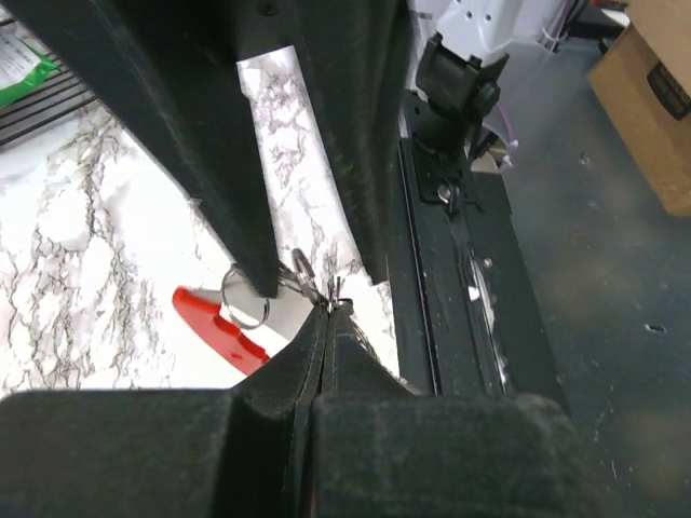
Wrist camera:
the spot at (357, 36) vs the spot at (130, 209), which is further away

spot at (130, 209)

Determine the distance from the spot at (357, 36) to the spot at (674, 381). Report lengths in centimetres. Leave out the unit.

51.3

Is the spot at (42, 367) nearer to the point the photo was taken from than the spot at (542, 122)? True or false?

true

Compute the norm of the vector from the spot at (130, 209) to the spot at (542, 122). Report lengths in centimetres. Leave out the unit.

56.2

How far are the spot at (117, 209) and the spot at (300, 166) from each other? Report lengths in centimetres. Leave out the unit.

20.6

